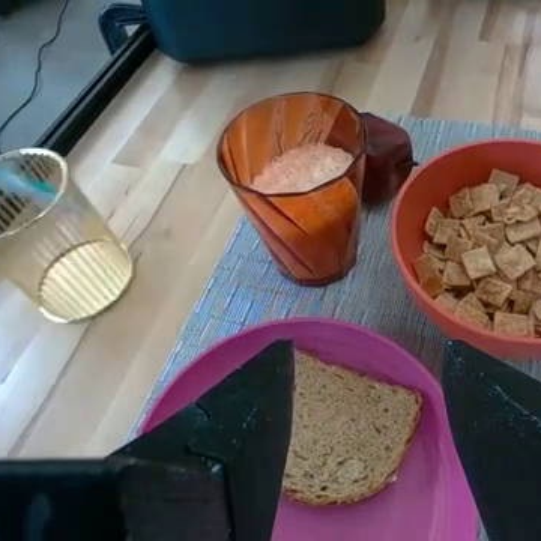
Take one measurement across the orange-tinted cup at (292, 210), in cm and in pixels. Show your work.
Actual size ≈ 12.5 cm
Edge pixels: (292, 93), (292, 280)
Size in pixels = 280 − 93 = 187 px
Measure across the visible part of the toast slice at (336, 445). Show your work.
Actual size ≈ 7.7 cm
Edge pixels: (317, 504), (361, 374)
Size in pixels = √((361 − 317)² + (504 − 374)²) = 137 px
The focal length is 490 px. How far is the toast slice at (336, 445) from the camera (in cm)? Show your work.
Depth = focal length × actual size ÷ size in pixels = 490 × 7.7 ÷ 137 = 27.5 cm
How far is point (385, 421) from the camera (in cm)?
27.8
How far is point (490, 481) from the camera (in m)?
0.082
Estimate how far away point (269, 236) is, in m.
0.306
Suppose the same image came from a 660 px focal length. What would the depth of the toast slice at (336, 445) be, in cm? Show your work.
Depth = focal length × actual size ÷ size in pixels = 660 × 7.7 ÷ 137 = 37.1 cm
